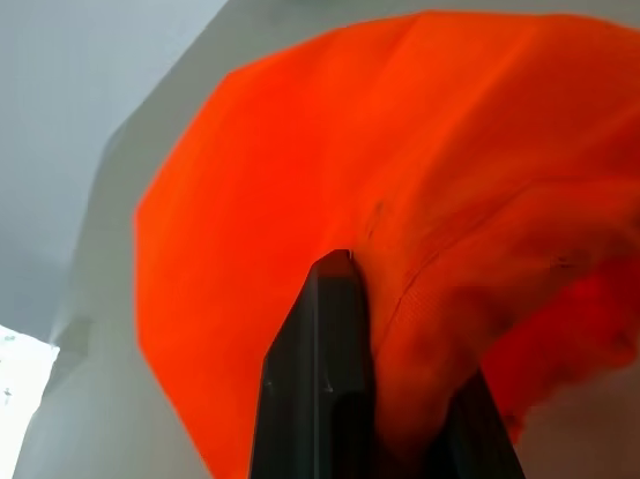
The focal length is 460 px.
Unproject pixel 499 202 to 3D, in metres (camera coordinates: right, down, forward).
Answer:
(0.027, -0.006, 0.069)

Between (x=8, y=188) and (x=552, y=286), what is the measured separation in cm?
99.1

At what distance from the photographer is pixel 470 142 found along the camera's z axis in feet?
0.265

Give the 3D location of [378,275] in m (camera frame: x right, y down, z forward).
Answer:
(0.009, 0.005, 0.070)

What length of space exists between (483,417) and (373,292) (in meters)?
0.022

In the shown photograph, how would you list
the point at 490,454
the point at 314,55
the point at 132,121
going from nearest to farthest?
the point at 490,454 → the point at 314,55 → the point at 132,121

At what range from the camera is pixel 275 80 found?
0.513 ft

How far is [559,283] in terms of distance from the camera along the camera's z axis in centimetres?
6.6

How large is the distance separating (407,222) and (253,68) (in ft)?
0.396

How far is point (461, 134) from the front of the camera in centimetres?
8.3

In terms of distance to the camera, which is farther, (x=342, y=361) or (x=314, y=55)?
(x=314, y=55)

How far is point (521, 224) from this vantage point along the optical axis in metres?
0.066

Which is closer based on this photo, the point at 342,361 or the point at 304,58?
the point at 342,361

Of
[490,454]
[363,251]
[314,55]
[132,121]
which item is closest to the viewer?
[490,454]

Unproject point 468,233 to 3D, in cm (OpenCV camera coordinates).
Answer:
(2.1, -0.1, 6.6)

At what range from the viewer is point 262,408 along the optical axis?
6.0 centimetres

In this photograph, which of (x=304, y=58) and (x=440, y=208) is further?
(x=304, y=58)

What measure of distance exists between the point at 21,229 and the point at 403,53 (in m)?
0.971

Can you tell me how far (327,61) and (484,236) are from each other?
0.344ft

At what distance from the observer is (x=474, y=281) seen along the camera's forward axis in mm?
63

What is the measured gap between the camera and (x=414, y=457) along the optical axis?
0.201 feet

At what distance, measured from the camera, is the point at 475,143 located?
80 millimetres

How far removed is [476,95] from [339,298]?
0.168 ft
